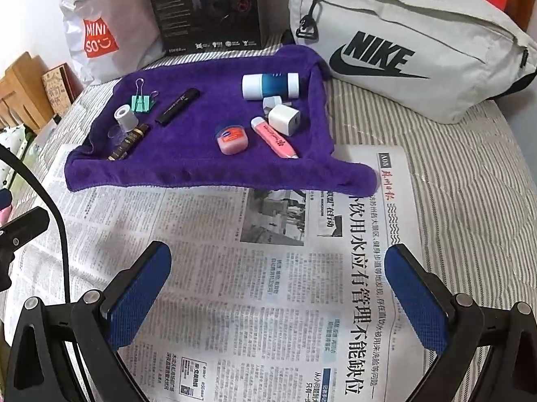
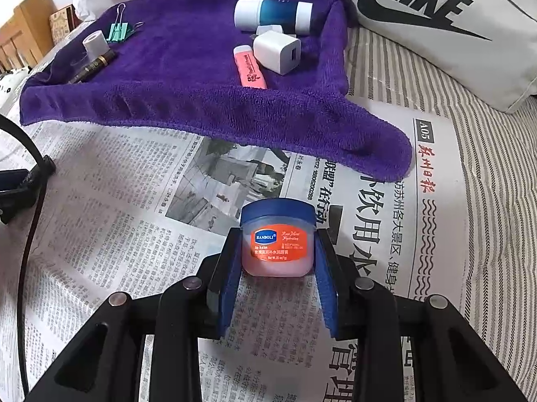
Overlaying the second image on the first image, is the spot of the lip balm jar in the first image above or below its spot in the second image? above
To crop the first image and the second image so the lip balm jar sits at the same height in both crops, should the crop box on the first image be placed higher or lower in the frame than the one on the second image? higher
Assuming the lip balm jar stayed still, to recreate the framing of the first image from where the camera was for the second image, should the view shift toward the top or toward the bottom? toward the bottom
